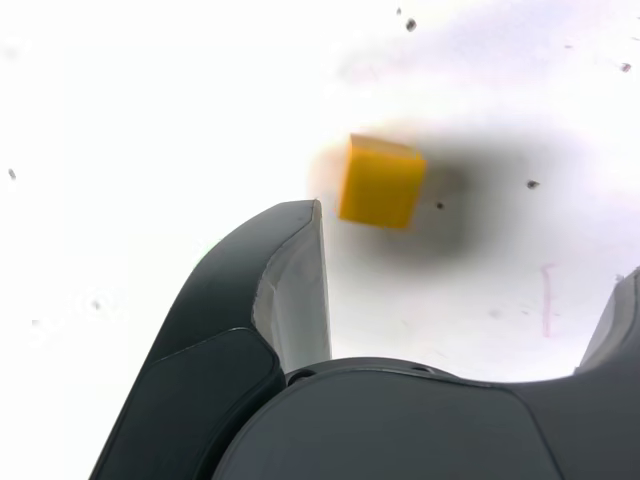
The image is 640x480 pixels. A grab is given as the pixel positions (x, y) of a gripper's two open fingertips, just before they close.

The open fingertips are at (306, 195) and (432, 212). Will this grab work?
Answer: Yes

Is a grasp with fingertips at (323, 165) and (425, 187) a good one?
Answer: Yes

